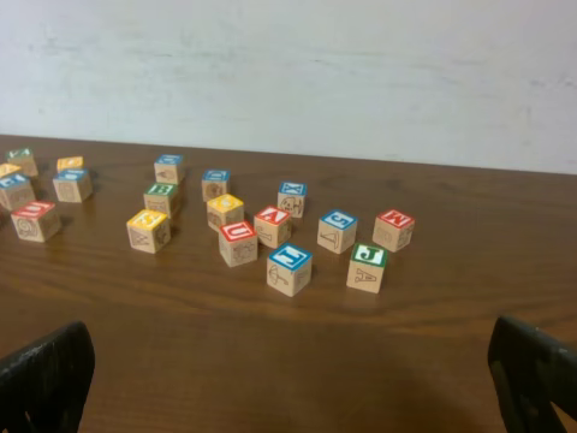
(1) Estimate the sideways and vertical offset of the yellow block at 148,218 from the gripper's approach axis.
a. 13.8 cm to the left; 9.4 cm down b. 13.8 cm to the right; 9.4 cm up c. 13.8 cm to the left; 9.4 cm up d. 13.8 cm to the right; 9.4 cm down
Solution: a.
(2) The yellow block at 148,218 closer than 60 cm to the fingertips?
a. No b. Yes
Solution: b.
